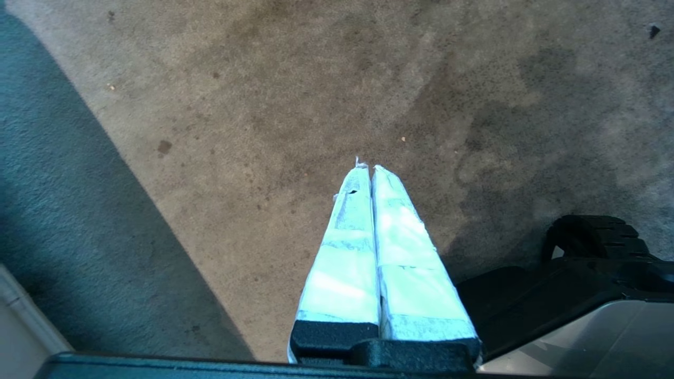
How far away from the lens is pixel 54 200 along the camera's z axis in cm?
56.5

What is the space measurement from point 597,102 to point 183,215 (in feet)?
2.137

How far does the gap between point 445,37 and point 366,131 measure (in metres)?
0.169

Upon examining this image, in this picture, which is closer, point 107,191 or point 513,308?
point 513,308

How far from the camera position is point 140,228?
56.9 centimetres

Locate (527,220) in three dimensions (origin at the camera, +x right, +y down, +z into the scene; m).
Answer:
(0.303, 0.039, 0.536)

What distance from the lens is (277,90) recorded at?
0.497 meters

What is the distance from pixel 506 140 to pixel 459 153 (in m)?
0.071

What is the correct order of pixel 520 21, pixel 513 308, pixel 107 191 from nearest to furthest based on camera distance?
1. pixel 513 308
2. pixel 520 21
3. pixel 107 191

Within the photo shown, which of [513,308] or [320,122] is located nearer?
[513,308]

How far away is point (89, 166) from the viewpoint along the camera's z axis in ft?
1.783

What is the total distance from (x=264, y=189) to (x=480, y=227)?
1.151ft

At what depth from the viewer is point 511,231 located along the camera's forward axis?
0.542m

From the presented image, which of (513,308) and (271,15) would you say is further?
(271,15)

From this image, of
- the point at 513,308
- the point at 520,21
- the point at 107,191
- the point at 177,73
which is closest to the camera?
the point at 513,308

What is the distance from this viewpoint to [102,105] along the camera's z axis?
51.5 cm

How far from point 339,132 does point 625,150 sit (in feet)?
1.391

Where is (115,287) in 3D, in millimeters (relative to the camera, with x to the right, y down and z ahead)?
(-395, 162, 606)

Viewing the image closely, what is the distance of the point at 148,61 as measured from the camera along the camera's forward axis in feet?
1.621

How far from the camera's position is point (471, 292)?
513 mm

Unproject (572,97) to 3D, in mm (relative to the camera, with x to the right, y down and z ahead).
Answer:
(337, -142, 482)

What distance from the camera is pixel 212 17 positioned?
47.4 centimetres

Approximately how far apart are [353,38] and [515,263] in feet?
1.430
